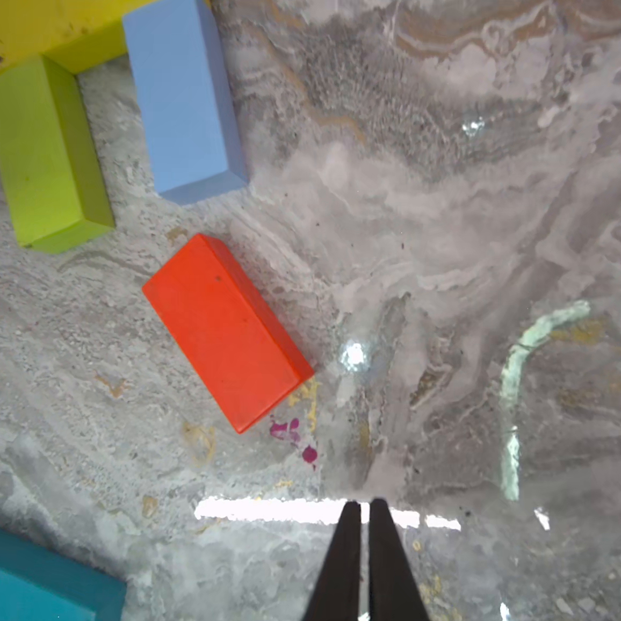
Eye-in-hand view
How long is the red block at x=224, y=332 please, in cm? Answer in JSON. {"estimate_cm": 6.0}
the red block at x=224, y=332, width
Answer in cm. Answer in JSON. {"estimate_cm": 3.2}
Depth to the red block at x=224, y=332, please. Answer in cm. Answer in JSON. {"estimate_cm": 12.3}
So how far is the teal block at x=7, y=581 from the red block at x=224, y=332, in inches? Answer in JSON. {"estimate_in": 5.1}
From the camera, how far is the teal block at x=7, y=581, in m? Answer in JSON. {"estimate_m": 0.140}
